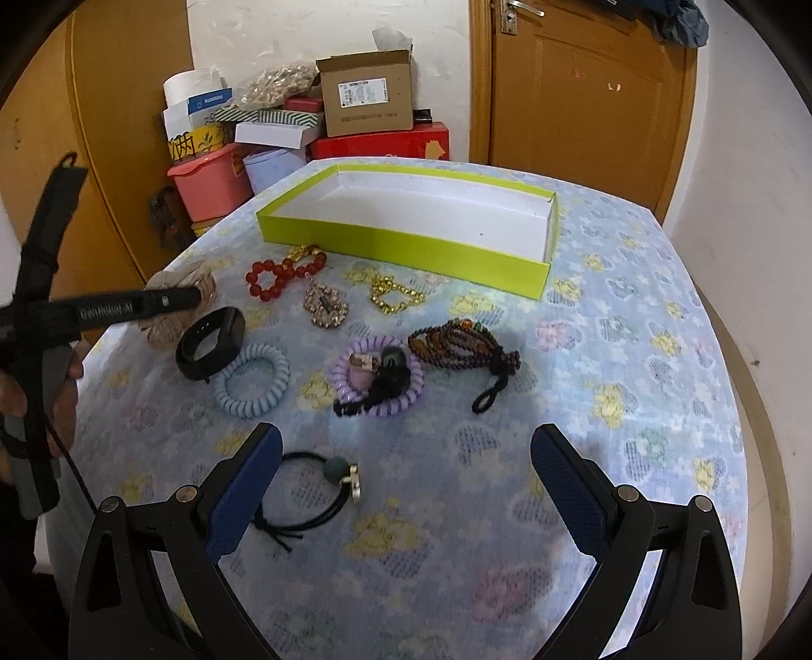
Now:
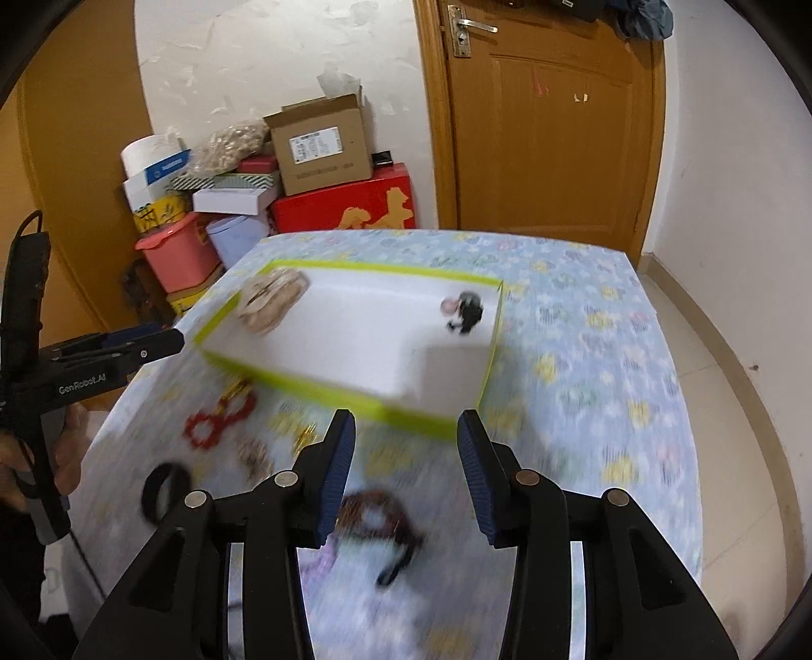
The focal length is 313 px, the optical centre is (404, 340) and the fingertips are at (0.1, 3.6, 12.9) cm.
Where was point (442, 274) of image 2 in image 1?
[500, 183]
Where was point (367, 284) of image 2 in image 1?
[429, 189]
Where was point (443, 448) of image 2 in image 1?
[520, 300]
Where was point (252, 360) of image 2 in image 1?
[325, 219]
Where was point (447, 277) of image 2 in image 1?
[505, 186]
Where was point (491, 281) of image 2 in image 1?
[545, 193]
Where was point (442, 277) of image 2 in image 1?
[500, 186]
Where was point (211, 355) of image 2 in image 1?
[279, 220]
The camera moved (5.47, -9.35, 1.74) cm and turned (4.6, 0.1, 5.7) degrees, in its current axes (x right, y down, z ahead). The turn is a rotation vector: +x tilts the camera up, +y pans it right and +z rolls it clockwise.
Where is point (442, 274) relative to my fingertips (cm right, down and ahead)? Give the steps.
Match in image 1: (500, 183)
Lens distortion: too large to triangulate
Estimated depth ≈ 29.4 cm
Right of the camera = (x - centre x) * depth / focal length = (442 - 404) * 29.4 / 313 = 3.6 cm
Down from the camera = (y - centre y) * depth / focal length = (274 - 340) * 29.4 / 313 = -6.2 cm
Offset = (right, down, depth) - fingertips = (3.6, -6.2, 29.4) - (0.1, 3.6, 12.9) = (3.5, -9.8, 16.5) cm
Between the fingers? no
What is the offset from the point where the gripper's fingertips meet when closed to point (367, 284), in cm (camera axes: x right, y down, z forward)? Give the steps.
Match in image 1: (429, 189)
Lens distortion: too large to triangulate
Estimated depth ≈ 33.2 cm
Right of the camera = (x - centre x) * depth / focal length = (367 - 404) * 33.2 / 313 = -3.9 cm
Down from the camera = (y - centre y) * depth / focal length = (284 - 340) * 33.2 / 313 = -5.9 cm
Offset = (right, down, depth) - fingertips = (-3.9, -5.9, 33.2) - (0.1, 3.6, 12.9) = (-4.0, -9.5, 20.3) cm
Between the fingers? no
